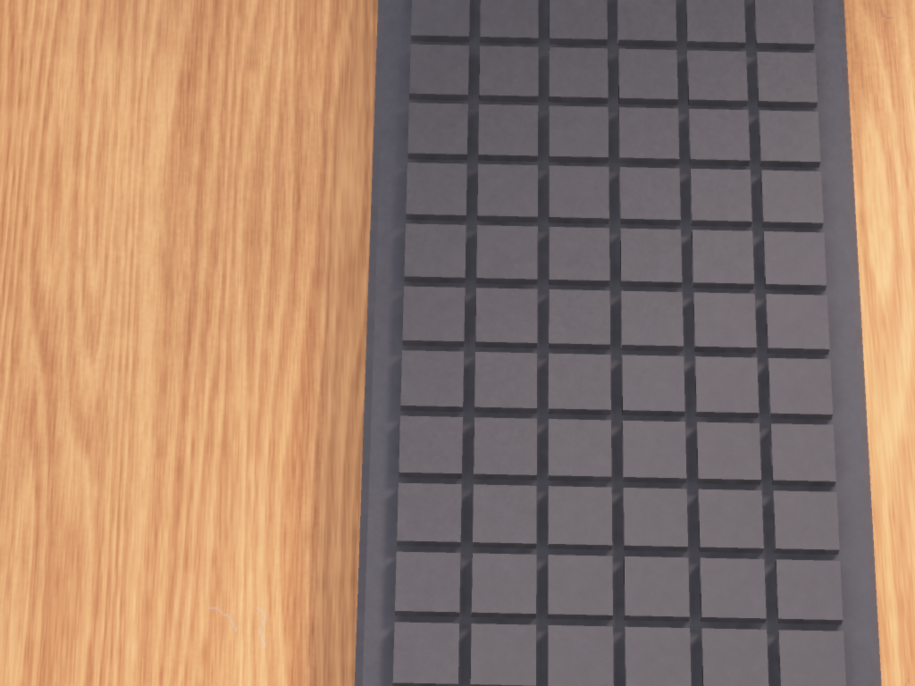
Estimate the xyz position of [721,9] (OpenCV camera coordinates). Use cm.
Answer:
(7.3, -9.2, 82.1)

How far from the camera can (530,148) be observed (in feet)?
2.621

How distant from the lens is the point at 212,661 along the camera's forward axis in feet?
2.448

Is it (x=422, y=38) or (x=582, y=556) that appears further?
(x=422, y=38)

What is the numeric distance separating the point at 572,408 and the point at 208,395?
0.097 meters

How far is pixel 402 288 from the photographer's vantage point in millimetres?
781

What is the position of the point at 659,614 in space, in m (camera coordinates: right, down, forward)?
(0.050, 0.067, 0.736)

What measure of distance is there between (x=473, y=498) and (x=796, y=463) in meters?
0.083

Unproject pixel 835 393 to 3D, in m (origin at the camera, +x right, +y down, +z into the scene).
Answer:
(0.098, 0.013, 0.769)

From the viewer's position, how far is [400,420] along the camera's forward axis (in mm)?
760

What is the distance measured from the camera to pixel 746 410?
76.3 cm

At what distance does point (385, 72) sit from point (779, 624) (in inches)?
7.50

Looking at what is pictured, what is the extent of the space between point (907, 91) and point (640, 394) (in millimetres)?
132

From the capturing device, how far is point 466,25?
81.7 centimetres

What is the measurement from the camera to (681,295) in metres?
0.778

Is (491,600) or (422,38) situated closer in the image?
(491,600)

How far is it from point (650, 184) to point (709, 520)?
99 mm

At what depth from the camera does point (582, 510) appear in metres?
0.749

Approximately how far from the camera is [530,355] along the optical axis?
2.524 feet

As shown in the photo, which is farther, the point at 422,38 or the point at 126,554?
the point at 422,38

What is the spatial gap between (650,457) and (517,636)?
0.060m
